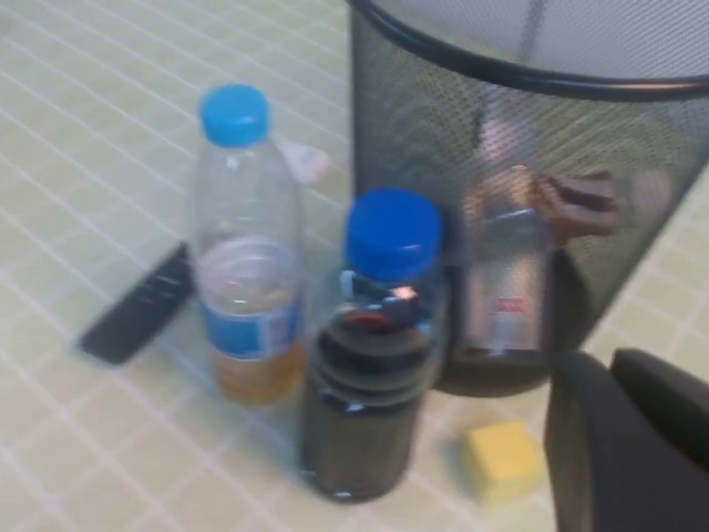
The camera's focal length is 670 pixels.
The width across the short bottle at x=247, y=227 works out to 6 cm.
